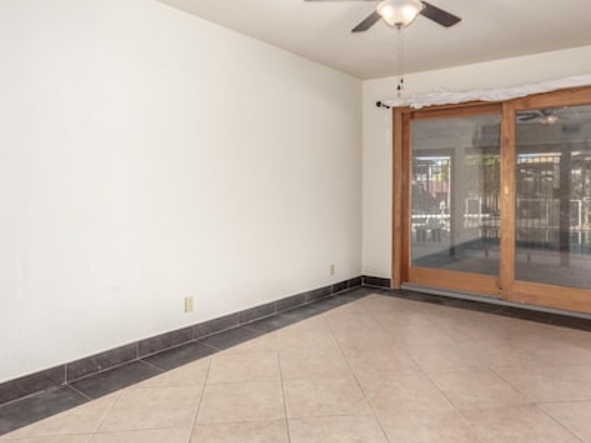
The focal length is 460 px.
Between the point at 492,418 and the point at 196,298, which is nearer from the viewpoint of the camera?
the point at 492,418

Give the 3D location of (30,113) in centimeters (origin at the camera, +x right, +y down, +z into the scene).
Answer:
(-157, -65, 274)

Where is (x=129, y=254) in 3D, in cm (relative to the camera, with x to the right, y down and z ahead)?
(-117, 22, 332)

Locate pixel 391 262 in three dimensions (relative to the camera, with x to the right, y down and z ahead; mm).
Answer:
(1176, 491, 5556)

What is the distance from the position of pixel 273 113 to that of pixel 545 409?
3.22 meters

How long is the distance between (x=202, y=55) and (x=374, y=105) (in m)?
2.58

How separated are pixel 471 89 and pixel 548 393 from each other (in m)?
3.18

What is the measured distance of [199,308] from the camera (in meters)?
3.85

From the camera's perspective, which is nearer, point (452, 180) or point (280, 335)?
point (280, 335)

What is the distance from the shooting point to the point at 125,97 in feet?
10.5

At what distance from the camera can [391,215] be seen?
5522mm

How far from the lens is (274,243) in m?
4.53

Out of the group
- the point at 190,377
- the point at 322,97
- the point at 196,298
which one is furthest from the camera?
the point at 322,97

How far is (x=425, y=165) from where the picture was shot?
5.37 metres

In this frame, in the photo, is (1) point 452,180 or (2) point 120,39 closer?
(2) point 120,39

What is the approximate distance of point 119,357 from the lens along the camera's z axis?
3.30m

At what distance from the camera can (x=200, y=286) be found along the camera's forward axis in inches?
151

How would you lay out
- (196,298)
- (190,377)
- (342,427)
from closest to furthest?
(342,427), (190,377), (196,298)

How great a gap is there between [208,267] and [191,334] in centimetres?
54

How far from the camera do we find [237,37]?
3.99 meters

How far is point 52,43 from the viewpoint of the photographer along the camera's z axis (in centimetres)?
281

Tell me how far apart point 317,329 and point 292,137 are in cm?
191

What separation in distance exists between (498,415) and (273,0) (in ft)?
9.97
